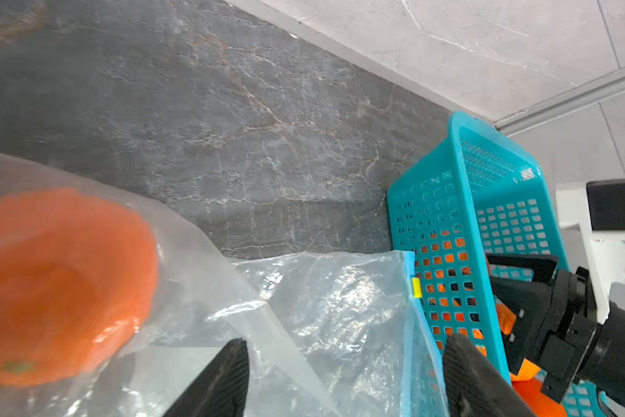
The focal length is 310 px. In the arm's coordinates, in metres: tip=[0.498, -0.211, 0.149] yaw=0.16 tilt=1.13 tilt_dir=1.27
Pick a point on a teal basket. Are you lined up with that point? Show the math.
Teal basket: at (470, 205)
Going straight down, the gripper lands at: (192, 356)
Offset right in the image ≈ 0.148 m
Offset up in the image ≈ 0.096 m
Image right, in the arm's axes = (cos(yaw), sin(yaw)) = (cos(0.16), sin(0.16)) = (0.987, 0.159)
Image up, in the arm's axes = (-sin(yaw), cos(yaw)) = (-0.159, 0.987)
Move = offset right · image right + offset up · image up = 0.148 · (0.987, 0.159) + 0.096 · (-0.159, 0.987) = (0.131, 0.118) m
New position = tip + move = (0.498, -0.211) + (0.131, 0.118) = (0.629, -0.093) m
Distance to move = √(0.131² + 0.118²) = 0.176 m
Lined up (within 0.02 m)? 0.176 ≥ 0.02, so no
